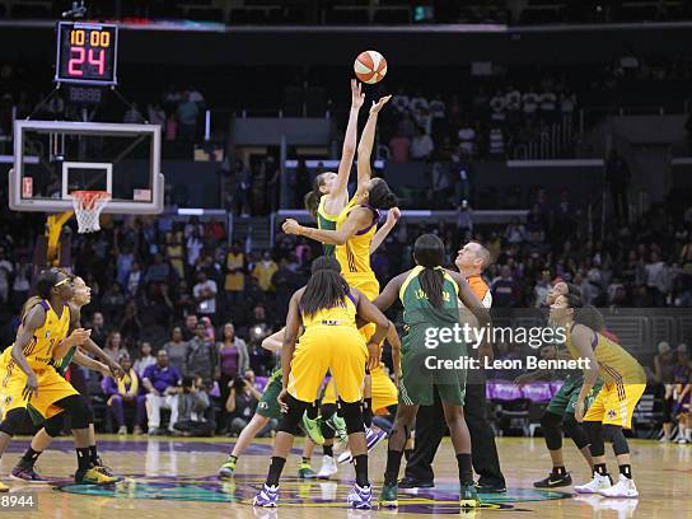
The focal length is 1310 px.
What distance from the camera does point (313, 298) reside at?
32.5ft

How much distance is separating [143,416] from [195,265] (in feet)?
20.8

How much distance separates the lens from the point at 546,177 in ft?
105

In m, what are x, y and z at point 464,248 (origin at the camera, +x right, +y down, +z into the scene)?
(1.05, -0.10, 11.56)

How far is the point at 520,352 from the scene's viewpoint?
14.5 m

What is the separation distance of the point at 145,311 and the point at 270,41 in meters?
12.7

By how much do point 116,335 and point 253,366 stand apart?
2.48 m

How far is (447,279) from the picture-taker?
1029 centimetres

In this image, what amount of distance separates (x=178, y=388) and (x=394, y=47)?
1769 cm

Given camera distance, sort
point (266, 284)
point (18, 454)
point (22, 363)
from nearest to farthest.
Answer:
point (22, 363)
point (18, 454)
point (266, 284)

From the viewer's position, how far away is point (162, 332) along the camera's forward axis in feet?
79.4

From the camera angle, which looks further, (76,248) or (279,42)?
(279,42)

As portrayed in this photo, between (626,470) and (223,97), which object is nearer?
(626,470)

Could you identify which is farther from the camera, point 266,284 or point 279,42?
point 279,42

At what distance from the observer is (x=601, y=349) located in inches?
471

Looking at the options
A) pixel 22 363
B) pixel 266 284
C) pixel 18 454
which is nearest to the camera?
pixel 22 363

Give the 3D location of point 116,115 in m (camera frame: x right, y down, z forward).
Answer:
(-5.09, -3.20, 29.09)

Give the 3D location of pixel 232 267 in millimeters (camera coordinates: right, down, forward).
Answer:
(-2210, 161, 25458)

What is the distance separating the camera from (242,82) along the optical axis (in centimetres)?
3530

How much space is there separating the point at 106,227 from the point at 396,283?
57.5 ft

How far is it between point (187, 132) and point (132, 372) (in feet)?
43.1

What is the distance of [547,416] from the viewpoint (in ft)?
40.2

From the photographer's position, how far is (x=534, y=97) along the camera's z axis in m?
33.6
